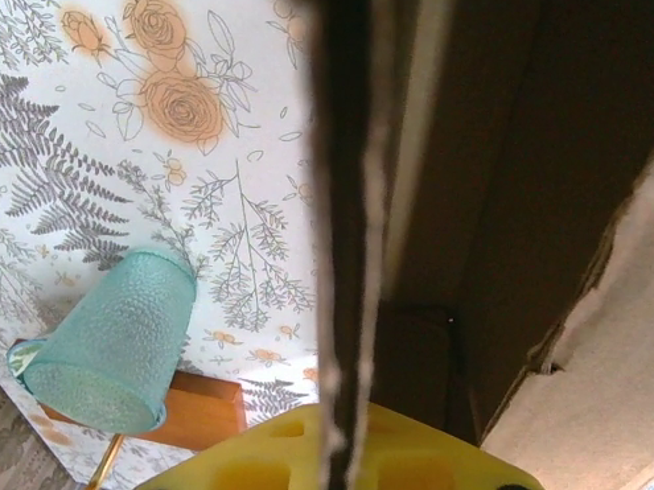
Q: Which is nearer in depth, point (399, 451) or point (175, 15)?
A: point (399, 451)
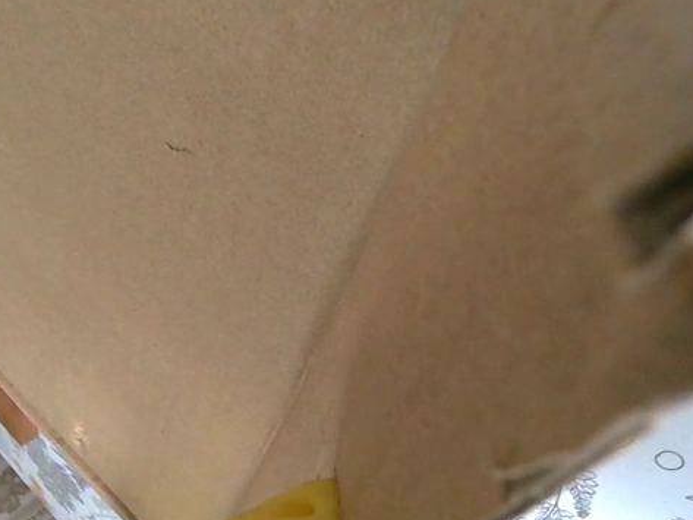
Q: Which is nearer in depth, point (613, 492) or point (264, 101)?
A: point (264, 101)
